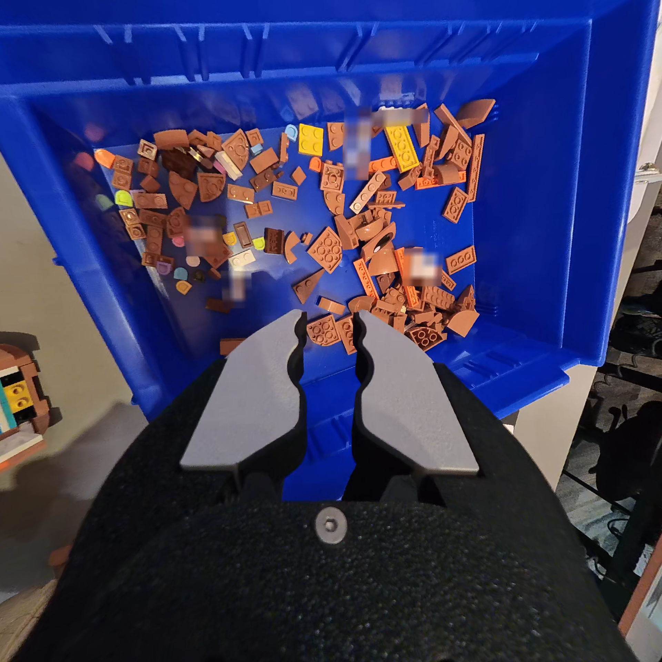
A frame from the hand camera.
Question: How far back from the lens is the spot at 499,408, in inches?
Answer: 7.0 in

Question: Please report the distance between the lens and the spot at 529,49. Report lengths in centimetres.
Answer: 16.5 cm

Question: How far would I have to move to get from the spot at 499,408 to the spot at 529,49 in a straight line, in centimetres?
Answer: 21.7 cm

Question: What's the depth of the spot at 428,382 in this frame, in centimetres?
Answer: 8.7 cm

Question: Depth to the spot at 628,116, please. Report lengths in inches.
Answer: 5.9 in

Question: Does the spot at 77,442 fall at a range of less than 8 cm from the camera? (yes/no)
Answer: no

